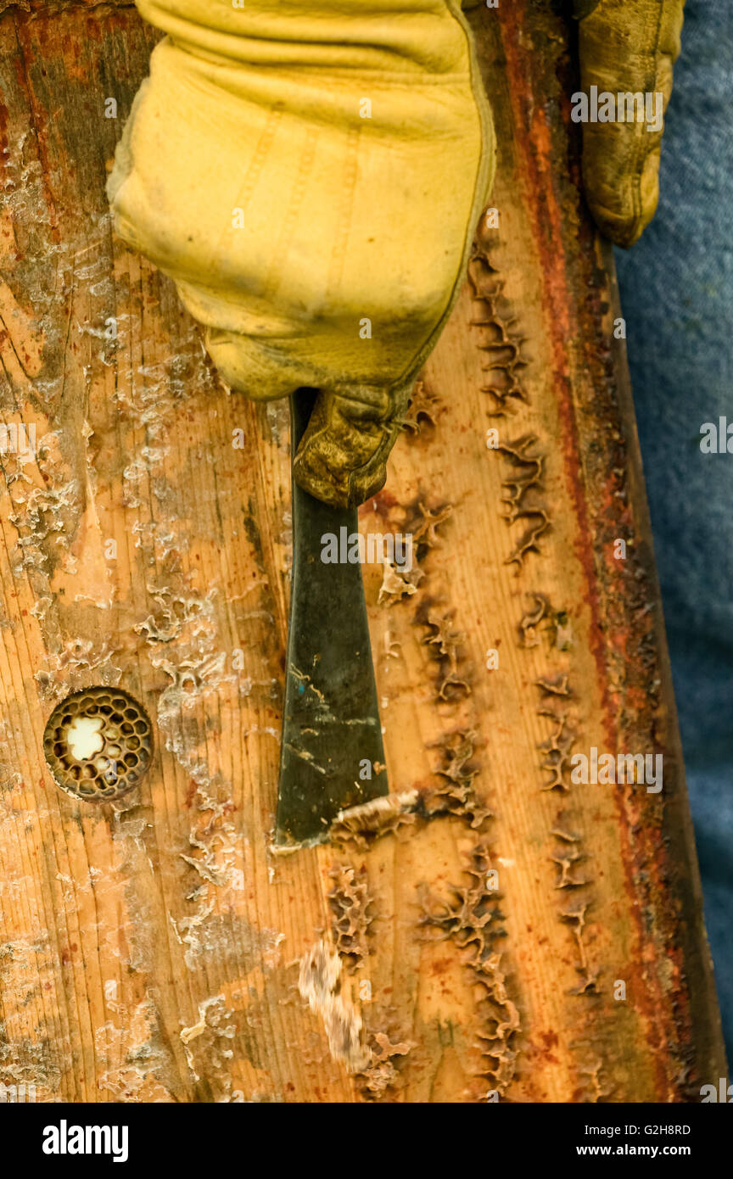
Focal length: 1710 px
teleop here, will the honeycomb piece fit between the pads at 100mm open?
yes
